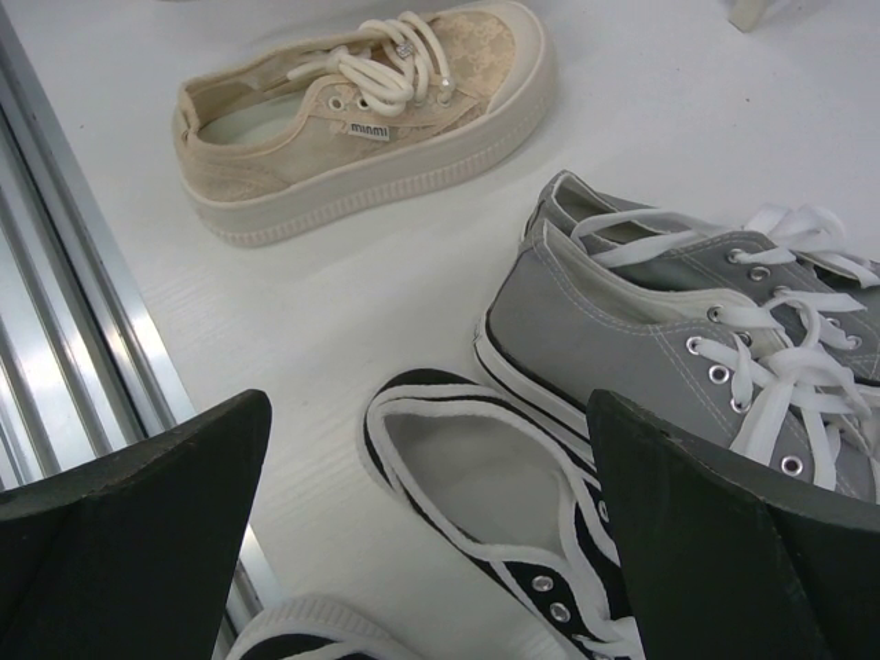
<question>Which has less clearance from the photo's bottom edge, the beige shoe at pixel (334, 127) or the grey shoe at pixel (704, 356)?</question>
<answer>The grey shoe</answer>
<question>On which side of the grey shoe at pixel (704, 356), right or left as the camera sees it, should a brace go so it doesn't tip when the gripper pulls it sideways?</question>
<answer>Left</answer>
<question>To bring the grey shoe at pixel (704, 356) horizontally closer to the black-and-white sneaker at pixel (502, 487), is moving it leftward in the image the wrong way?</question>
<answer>No</answer>
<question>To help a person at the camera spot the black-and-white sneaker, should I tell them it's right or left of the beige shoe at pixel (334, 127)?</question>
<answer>Right</answer>
